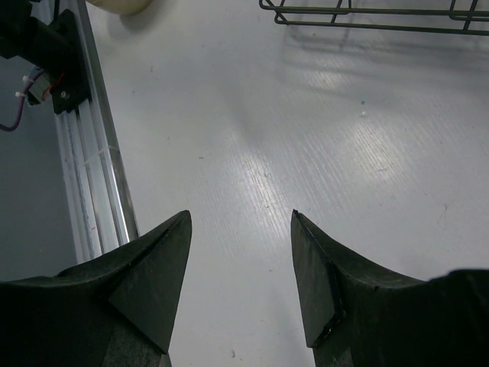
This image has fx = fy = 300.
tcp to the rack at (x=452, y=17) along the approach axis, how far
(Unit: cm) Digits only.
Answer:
19
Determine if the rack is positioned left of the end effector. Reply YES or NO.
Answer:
NO.
